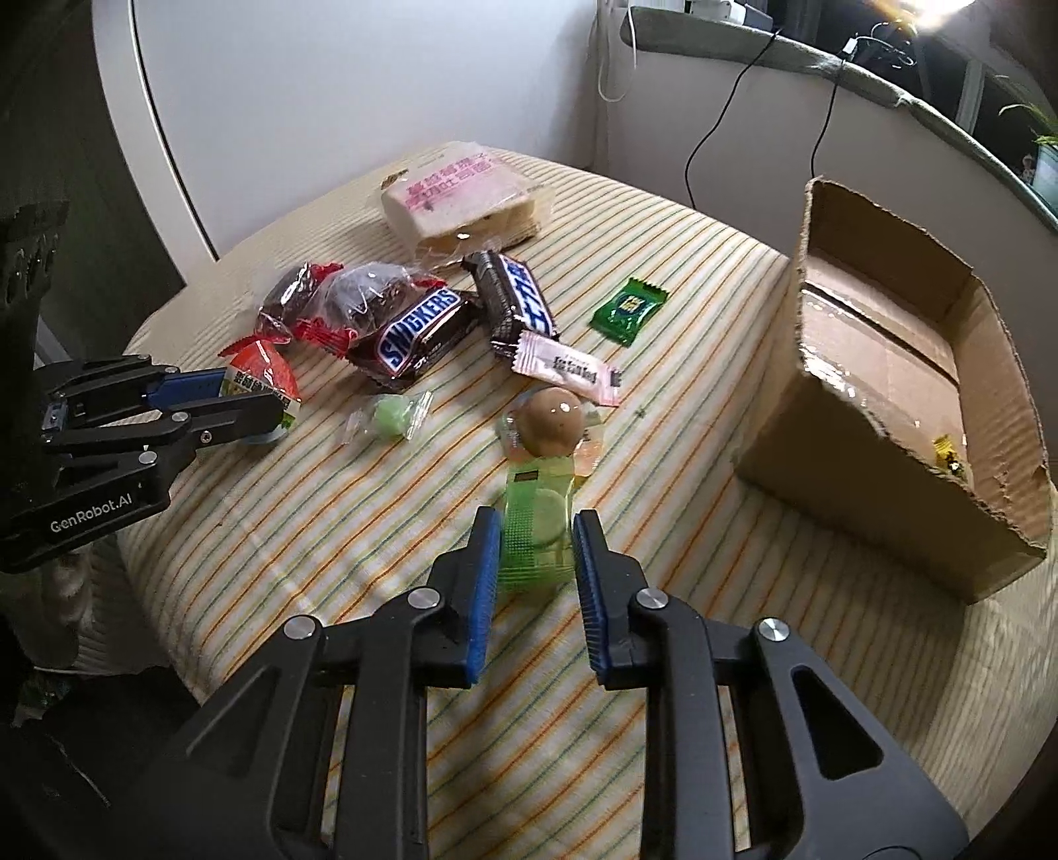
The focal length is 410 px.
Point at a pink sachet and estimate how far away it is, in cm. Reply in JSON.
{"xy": [570, 366], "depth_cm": 17.1}
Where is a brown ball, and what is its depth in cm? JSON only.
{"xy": [549, 419], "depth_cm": 15.4}
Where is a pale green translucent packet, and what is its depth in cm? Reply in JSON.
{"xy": [534, 530], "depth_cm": 11.8}
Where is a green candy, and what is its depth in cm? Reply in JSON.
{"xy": [391, 416], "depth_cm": 15.4}
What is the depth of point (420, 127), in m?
0.38
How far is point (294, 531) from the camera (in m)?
0.14
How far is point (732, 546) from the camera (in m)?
0.13
